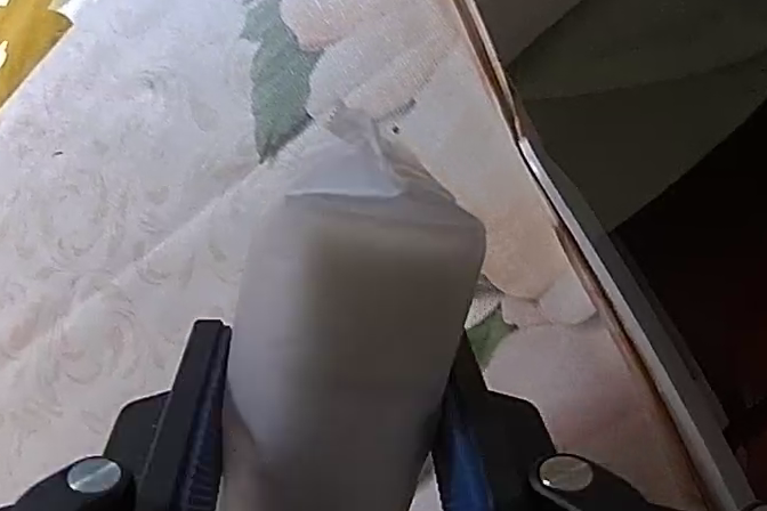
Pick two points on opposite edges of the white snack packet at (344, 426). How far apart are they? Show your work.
Physical span ≈ 3.0 cm
Edge pixels: (226, 394), (426, 448)
Span in pixels = √((426 - 226)² + (448 - 394)²) = 207 px
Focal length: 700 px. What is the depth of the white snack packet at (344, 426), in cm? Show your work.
Distance = focal length · physical span / span in pixels = 700 · 3.0 / 207 = 10.1 cm
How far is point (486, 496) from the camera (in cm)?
7.5
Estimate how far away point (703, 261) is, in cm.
59.4
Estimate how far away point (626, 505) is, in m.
0.07
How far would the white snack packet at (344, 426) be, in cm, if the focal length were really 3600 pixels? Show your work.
Distance = focal length · physical span / span in pixels = 3600 · 3.0 / 207 = 52.2 cm
